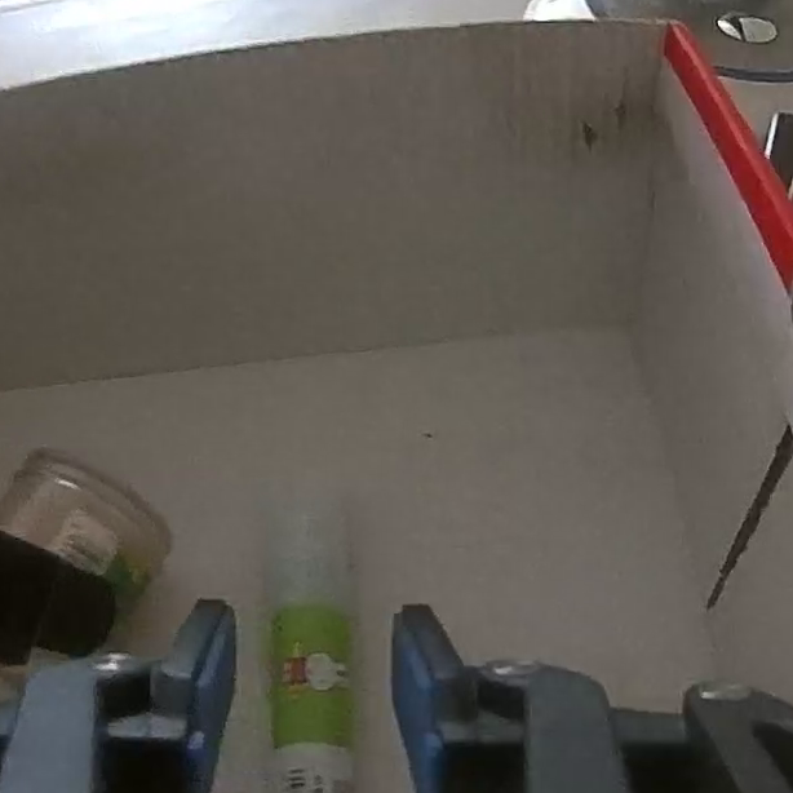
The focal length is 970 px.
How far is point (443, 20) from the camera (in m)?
0.422
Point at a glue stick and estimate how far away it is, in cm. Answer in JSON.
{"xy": [304, 541], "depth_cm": 24.0}
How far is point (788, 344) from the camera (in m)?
0.161
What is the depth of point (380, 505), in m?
0.258
